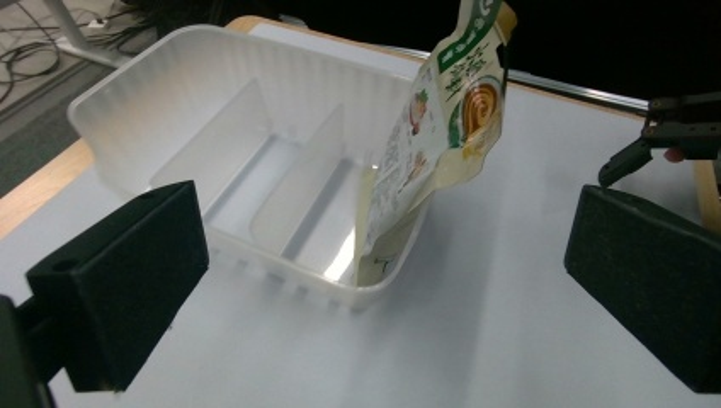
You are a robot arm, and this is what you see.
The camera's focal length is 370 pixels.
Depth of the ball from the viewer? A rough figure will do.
The camera can't see the ball from here.
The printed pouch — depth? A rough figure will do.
Roughly 8 in.
